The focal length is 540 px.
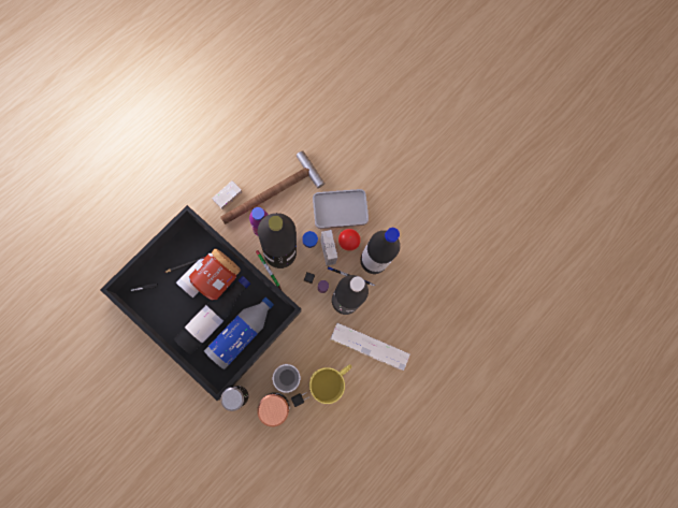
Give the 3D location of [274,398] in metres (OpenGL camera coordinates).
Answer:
(-0.152, -0.343, -1.269)

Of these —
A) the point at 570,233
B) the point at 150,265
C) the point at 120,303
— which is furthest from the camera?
the point at 570,233

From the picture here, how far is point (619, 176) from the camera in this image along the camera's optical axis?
157.5 centimetres

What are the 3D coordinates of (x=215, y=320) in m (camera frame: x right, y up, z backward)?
(-0.310, -0.167, -1.349)

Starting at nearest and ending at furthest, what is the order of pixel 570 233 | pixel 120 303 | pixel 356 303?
pixel 356 303, pixel 120 303, pixel 570 233

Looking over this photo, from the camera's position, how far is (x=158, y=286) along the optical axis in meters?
1.41

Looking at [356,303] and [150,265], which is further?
[150,265]

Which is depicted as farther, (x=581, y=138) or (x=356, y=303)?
(x=581, y=138)

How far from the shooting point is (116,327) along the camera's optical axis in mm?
1382

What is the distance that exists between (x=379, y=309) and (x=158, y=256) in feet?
1.99

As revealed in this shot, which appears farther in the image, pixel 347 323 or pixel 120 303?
pixel 347 323

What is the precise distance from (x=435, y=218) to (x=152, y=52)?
0.94 meters

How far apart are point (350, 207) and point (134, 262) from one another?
1.916 ft

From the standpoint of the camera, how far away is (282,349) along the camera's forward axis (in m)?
1.40

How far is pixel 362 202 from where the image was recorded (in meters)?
1.50

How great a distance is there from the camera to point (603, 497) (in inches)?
54.52

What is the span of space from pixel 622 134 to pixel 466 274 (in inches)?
25.77

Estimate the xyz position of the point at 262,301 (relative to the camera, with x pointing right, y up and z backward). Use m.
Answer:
(-0.196, -0.121, -1.377)

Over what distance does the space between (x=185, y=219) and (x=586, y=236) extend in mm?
1114

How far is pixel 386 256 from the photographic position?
49.72 inches

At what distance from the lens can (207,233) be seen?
4.748 feet

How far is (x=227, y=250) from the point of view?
1441mm

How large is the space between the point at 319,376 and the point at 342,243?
35.2 centimetres
